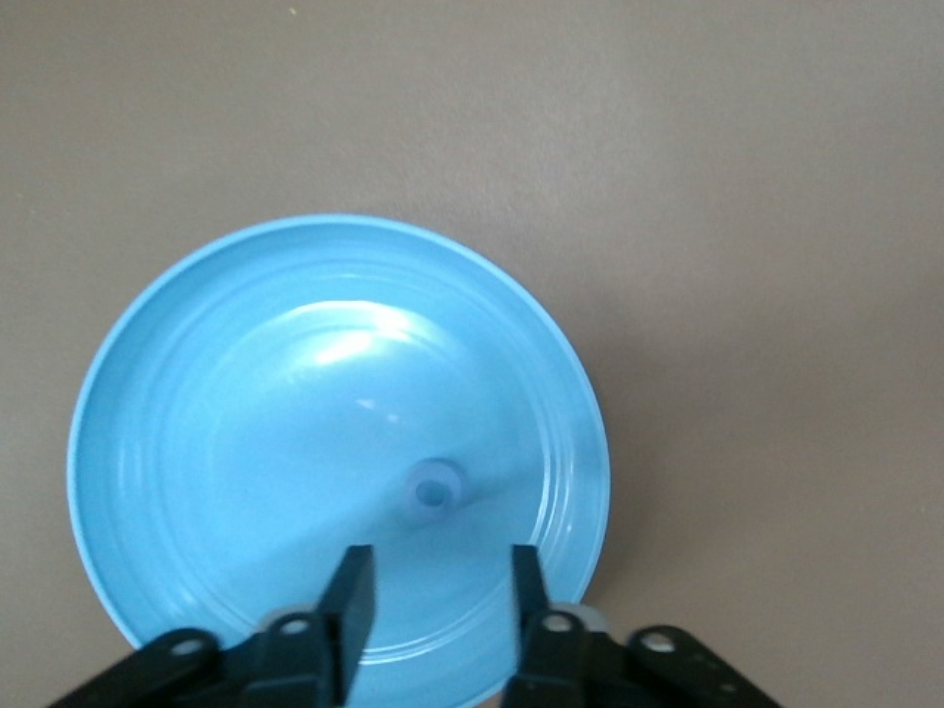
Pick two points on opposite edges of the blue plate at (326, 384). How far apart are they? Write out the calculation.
Actual size ≈ 19.5 cm
Opposite edges: (84, 383), (603, 527)
Apparent size = √((603 − 84)² + (527 − 383)²) = 539 px
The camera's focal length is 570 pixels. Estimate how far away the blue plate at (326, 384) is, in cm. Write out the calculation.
Distance from the camera = focal length × actual size / apparent size = 570 × 19.5 / 539 = 20.6 cm
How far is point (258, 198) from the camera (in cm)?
22.3
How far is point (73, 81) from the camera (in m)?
0.22
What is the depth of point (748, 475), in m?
0.24
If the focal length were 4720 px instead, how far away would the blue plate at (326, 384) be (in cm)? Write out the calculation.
Distance from the camera = focal length × actual size / apparent size = 4720 × 19.5 / 539 = 170.8 cm
